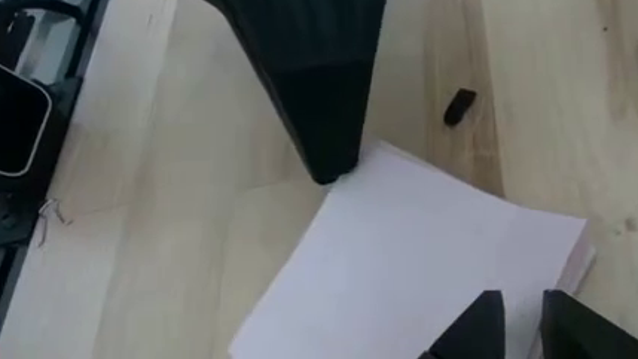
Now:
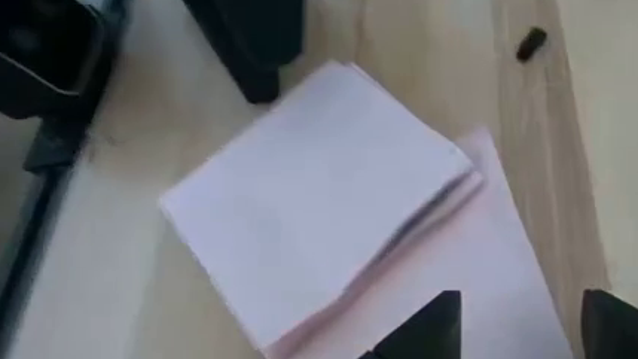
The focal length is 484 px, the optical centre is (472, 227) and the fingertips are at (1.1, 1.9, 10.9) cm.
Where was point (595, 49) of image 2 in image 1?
[524, 110]
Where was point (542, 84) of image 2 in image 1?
[469, 153]
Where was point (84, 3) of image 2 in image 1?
[30, 80]
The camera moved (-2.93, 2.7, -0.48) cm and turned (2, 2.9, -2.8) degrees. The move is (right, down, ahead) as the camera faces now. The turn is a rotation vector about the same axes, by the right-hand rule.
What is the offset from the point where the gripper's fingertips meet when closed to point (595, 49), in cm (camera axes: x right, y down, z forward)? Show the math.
Match in image 1: (524, 110)
Lens distortion: small
Corrected for the turn = (524, 110) rotated by (-2, -2.9, 2.8) degrees = (504, 130)
Parallax in x = 504 - 595 = -91 px
Pixels from centre = 504 - 472 = 32 px
Depth = (focal length × move right - pixels from centre × move ahead) / parallax = (484 × (-2.93) - 32 × (-0.48)) / (-91) = (-1418.12 - (-15.36)) / (-91) = -1402.76 / (-91) = 15.4 cm
Right of the camera = (x - centre x) × depth / focal length = (595 - 472) × 15.4 / 484 = 3.9 cm
Down from the camera = (y - centre y) × depth / focal length = (49 - 227) × 15.4 / 484 = -5.7 cm
Offset = (right, down, depth) - fingertips = (3.9, -5.7, 15.4) - (1.1, 1.9, 10.9) = (2.8, -7.6, 4.5) cm
Between the fingers? no
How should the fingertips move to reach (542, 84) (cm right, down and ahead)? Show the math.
Match in image 1: (469, 153)
Lens distortion: small
Corrected for the turn = (469, 153) rotated by (-2, -2.9, 2.8) degrees = (448, 169)
Parallax in x = 448 - 542 = -94 px
Pixels from centre = 448 - 472 = -24 px
Depth = (focal length × move right - pixels from centre × move ahead) / parallax = (484 × (-2.93) - (-24) × (-0.48)) / (-94) = (-1418.12 - 11.52) / (-94) = -1429.64 / (-94) = 15.2 cm
Right of the camera = (x - centre x) × depth / focal length = (542 - 472) × 15.2 / 484 = 2.2 cm
Down from the camera = (y - centre y) × depth / focal length = (84 - 227) × 15.2 / 484 = -4.5 cm
Offset = (right, down, depth) - fingertips = (2.2, -4.5, 15.2) - (1.1, 1.9, 10.9) = (1.1, -6.4, 4.3) cm
Between the fingers? no
